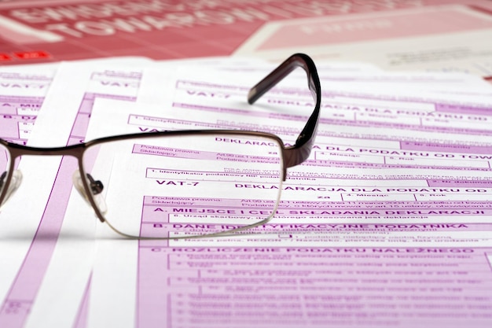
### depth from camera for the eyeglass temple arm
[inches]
Somewhere near 11.9 inches.

